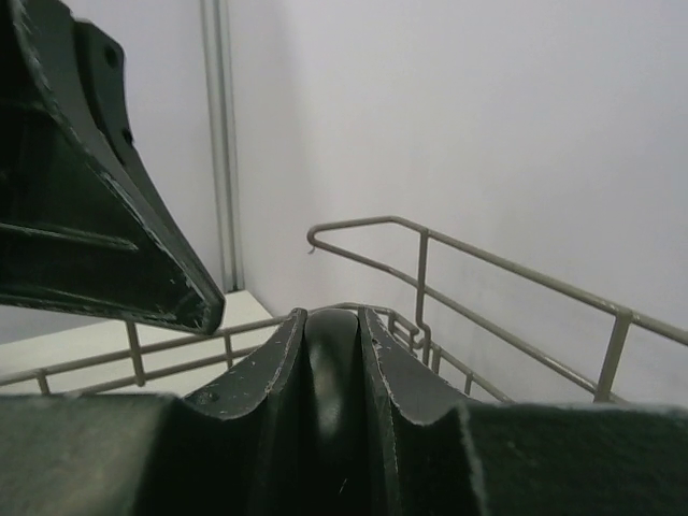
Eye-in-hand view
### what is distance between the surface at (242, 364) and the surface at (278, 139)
45.6 centimetres

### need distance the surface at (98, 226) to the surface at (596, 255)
22.4 centimetres

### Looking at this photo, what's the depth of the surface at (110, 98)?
14.4 centimetres

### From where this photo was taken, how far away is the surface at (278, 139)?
51.3 centimetres

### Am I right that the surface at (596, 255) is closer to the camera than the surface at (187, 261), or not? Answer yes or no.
no

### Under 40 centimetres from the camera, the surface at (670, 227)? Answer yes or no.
yes

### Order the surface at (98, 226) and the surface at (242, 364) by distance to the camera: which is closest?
the surface at (242, 364)

